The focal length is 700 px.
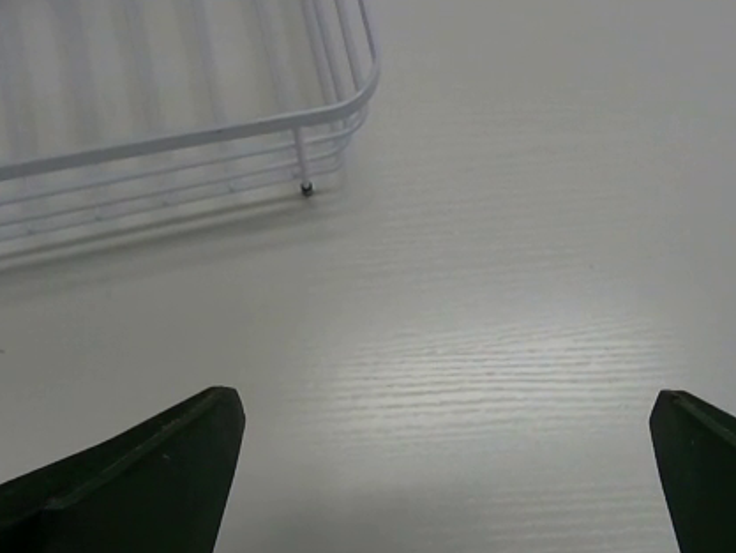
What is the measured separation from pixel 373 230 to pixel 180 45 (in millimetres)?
138

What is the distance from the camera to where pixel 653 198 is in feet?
1.145

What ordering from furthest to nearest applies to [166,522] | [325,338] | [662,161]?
[662,161]
[325,338]
[166,522]

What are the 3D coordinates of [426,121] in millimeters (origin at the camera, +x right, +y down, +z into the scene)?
(31, -79, 359)

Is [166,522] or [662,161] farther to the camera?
[662,161]

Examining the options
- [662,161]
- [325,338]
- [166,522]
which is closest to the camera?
[166,522]

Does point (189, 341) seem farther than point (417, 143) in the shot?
No

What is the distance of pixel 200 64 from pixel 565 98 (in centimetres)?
18.9

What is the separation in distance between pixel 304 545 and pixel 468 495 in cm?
7.7

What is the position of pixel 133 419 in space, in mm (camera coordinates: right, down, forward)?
(-104, 65, 322)

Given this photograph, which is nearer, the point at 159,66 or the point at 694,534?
the point at 694,534

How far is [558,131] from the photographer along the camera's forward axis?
14.11 inches

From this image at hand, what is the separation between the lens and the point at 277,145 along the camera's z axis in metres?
0.343

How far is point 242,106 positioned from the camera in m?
0.361

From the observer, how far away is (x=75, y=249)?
34.2 centimetres

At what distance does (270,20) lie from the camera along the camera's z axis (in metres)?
0.373

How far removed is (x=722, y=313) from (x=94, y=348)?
0.304 m

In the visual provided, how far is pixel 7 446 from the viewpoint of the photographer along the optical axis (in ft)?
1.049

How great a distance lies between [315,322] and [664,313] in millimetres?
173

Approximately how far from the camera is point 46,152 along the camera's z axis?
354 millimetres

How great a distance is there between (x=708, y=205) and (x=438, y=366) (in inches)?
6.59

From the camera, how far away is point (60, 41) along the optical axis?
37.0 cm

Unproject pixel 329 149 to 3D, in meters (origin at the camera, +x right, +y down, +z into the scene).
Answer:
(-0.018, -0.063, 0.353)
